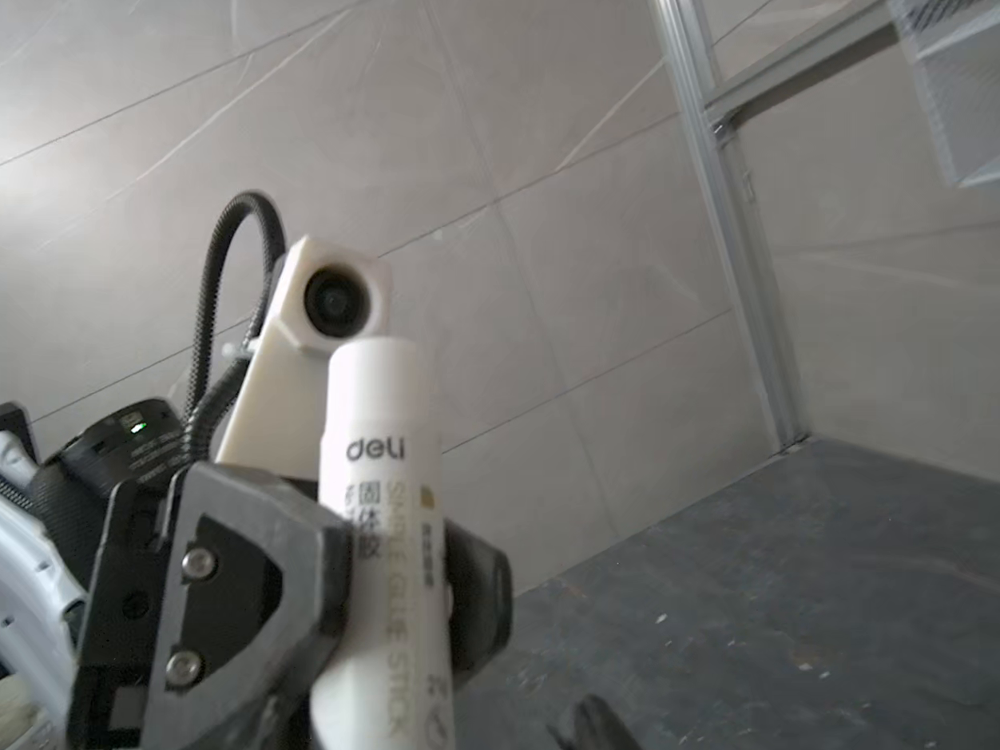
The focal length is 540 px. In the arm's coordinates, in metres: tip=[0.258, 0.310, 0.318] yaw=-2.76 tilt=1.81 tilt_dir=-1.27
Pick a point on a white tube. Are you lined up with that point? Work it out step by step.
White tube: pixel (384, 726)
Where the gripper would land, going straight down: (426, 719)
Offset right in the picture ≈ -0.003 m
Offset up in the picture ≈ -0.011 m
Picture right, in the arm's axes = (cos(yaw), sin(yaw)) = (cos(-2.76), sin(-2.76)) = (-0.928, -0.372)
Picture up, in the arm's axes = (-sin(yaw), cos(yaw)) = (0.372, -0.928)
Move = offset right × picture right + offset up × picture up = -0.003 × (-0.928, -0.372) + (-0.011) × (0.372, -0.928) = (-0.001, 0.011) m
Goal = tip + move = (0.258, 0.310) + (-0.001, 0.011) = (0.257, 0.321) m
Distance to move = √((-0.001)² + 0.011²) = 0.011 m
Lined up (within 0.02 m)? 0.011 < 0.02, so yes
